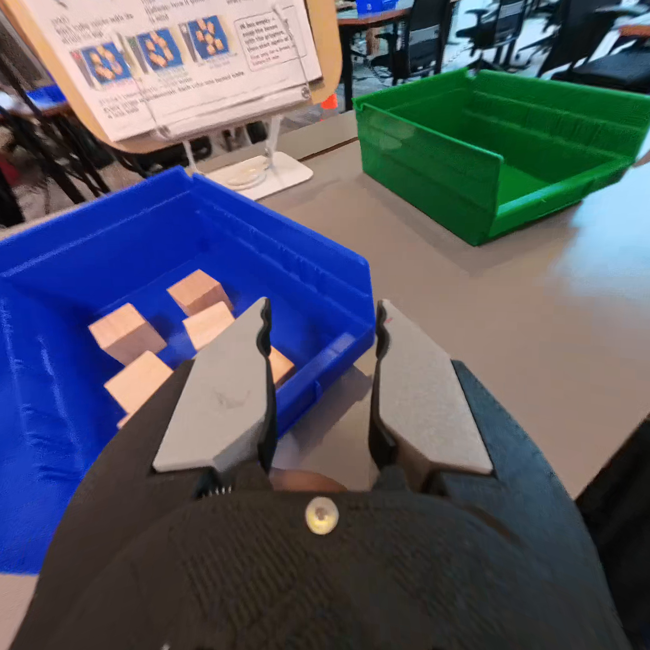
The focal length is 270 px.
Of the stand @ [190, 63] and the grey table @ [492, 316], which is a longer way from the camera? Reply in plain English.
Ranking the stand @ [190, 63] and the grey table @ [492, 316] by depth, the farther comes out as the stand.
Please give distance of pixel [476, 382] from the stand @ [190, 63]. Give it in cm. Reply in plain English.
The vector from pixel [476, 382] to the stand @ [190, 63] has a length of 44.5 cm.
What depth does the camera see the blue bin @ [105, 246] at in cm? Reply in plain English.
The blue bin @ [105, 246] appears at a camera distance of 30.0 cm.
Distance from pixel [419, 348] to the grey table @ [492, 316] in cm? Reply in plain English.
Pixel [419, 348] lies at a distance from the grey table @ [492, 316] of about 20.8 cm.
